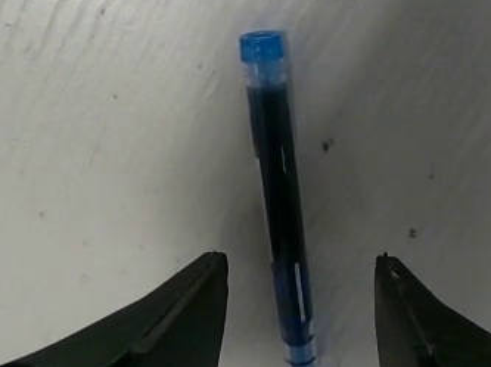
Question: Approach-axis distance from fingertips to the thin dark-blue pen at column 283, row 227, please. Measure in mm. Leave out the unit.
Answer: 7

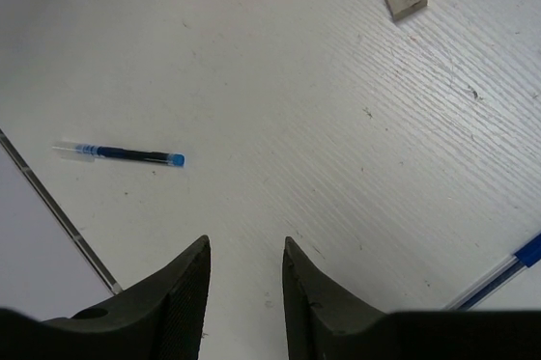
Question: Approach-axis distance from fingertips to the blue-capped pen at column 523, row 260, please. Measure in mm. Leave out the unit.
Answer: 28

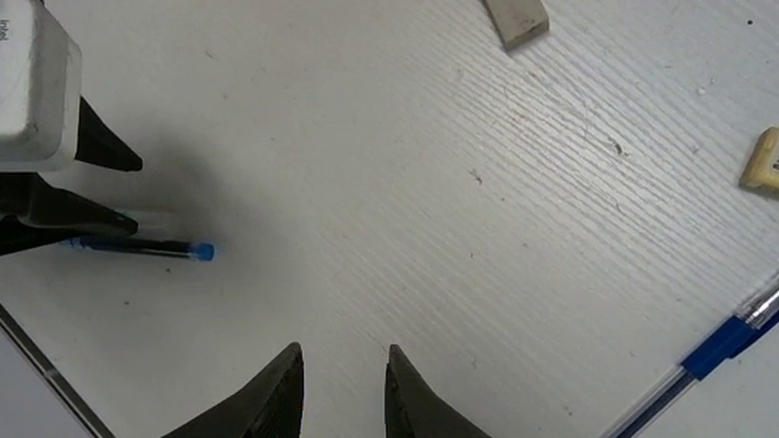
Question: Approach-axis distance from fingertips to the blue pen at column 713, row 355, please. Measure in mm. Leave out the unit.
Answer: 45

